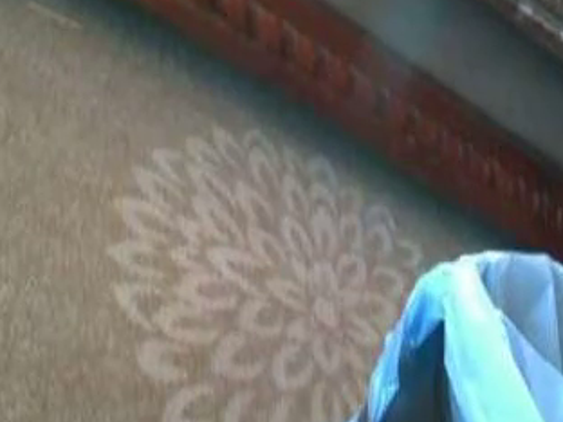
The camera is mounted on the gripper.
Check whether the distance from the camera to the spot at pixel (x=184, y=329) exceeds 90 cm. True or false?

false

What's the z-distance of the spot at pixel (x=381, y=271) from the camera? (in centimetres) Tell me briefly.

The camera sees the spot at pixel (x=381, y=271) at a depth of 71.4 cm.

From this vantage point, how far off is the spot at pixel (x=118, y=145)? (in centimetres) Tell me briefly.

The spot at pixel (x=118, y=145) appears at a camera distance of 61.4 cm.

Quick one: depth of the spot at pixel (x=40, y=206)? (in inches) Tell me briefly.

The camera is separated from the spot at pixel (x=40, y=206) by 20.3 in.

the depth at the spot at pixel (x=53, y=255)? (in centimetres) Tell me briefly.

The spot at pixel (x=53, y=255) is at a depth of 49.2 cm.

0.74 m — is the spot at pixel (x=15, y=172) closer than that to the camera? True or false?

true

